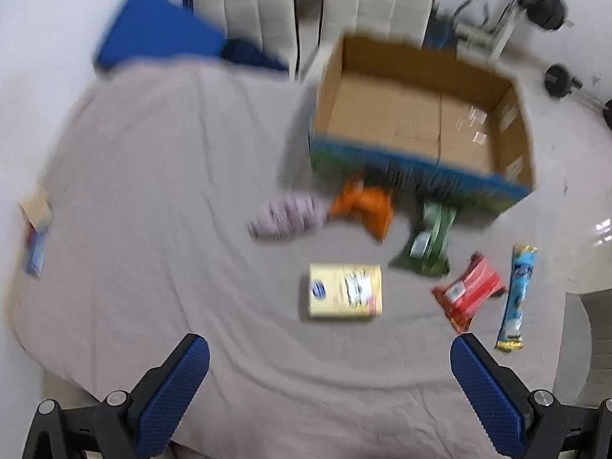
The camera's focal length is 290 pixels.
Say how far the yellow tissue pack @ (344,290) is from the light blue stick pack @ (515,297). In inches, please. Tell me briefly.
~9.7 in
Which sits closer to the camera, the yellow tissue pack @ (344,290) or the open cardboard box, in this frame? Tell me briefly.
The yellow tissue pack is in front.
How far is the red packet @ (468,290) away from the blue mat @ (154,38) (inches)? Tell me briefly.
I'd say 34.8 in.
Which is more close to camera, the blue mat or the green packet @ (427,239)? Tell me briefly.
The closer one is the green packet.
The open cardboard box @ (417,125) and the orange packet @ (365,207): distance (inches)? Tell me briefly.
Somewhere around 6.5 in.
